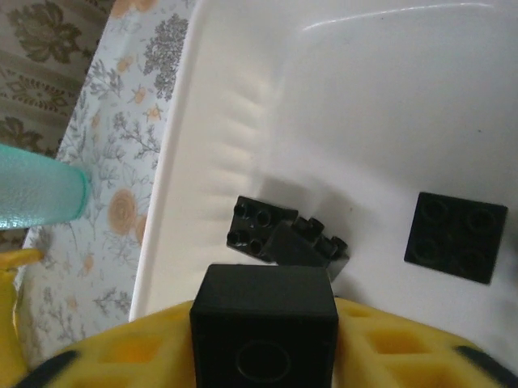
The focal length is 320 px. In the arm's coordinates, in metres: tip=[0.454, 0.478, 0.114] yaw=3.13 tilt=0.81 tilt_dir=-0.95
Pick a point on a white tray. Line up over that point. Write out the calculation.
White tray: pixel (202, 162)
Where the gripper would land: (265, 314)
Offset right in the image ≈ -0.065 m
Offset up in the image ≈ 0.068 m
Image right, in the arm's axes = (cos(yaw), sin(yaw)) = (cos(3.13), sin(3.13)) = (-1.000, 0.012)
Image up, in the arm's axes = (-sin(yaw), cos(yaw)) = (-0.012, -1.000)
Move = offset right · image right + offset up · image up = -0.065 · (-1.000, 0.012) + 0.068 · (-0.012, -1.000) = (0.064, -0.069) m
Target = tip + move = (0.454, 0.478) + (0.064, -0.069) = (0.518, 0.409) m
Distance to move = √(0.064² + (-0.069)²) = 0.094 m
Lined up before moving (within 0.02 m)? 0.094 ≥ 0.02, so no
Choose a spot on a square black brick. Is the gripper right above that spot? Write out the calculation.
Square black brick: pixel (263, 323)
Where the gripper would land: (265, 314)
Offset right in the image ≈ 0.013 m
Offset up in the image ≈ 0.002 m
Image right, in the arm's axes = (cos(yaw), sin(yaw)) = (cos(3.13), sin(3.13)) = (-1.000, 0.012)
Image up, in the arm's axes = (-sin(yaw), cos(yaw)) = (-0.012, -1.000)
Move = offset right · image right + offset up · image up = 0.013 · (-1.000, 0.012) + 0.002 · (-0.012, -1.000) = (-0.013, -0.002) m
Target = tip + move = (0.454, 0.478) + (-0.013, -0.002) = (0.441, 0.476) m
Distance to move = √((-0.013)² + (-0.002)²) = 0.013 m
Lined up (within 0.02 m)? 0.013 < 0.02, so yes
